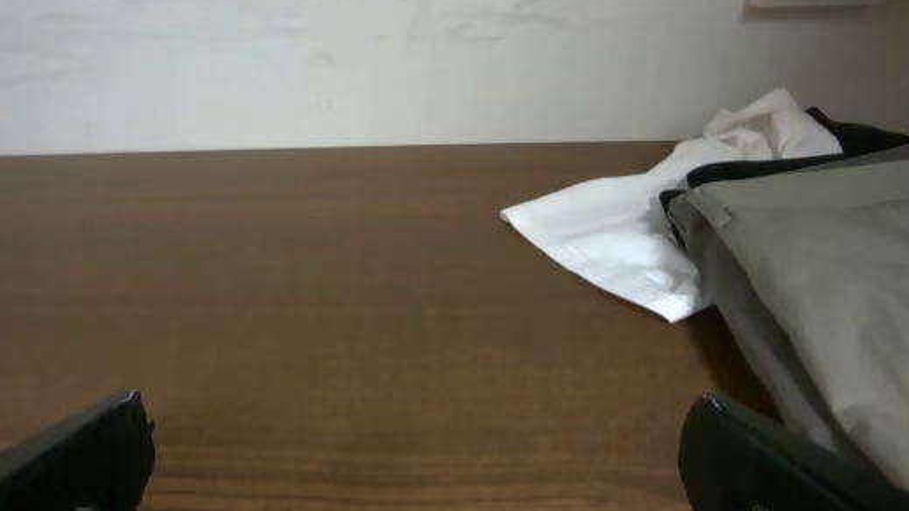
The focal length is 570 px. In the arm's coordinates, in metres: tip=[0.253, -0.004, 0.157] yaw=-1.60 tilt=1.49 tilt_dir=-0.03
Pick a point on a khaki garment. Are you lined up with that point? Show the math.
Khaki garment: at (869, 309)
Spot straight below the gripper: below the image
Error right in the image: about 0.231 m
Error up in the image: about 0.167 m
Image right, in the arm's axes = (cos(yaw), sin(yaw)) = (cos(-1.60), sin(-1.60)) = (-0.029, -1.000)
Image up, in the arm's axes = (-sin(yaw), cos(yaw)) = (1.000, -0.029)
Move = error right * image right + error up * image up = 0.231 * (-0.029, -1.000) + 0.167 * (1.000, -0.029) = (0.160, -0.236) m
Target = tip + move = (0.253, -0.004) + (0.160, -0.236) = (0.413, -0.240) m
Distance to move = sqrt(0.160^2 + (-0.236)^2) = 0.285 m
Lined up (within 0.02 m)? 0.285 >= 0.02, so no
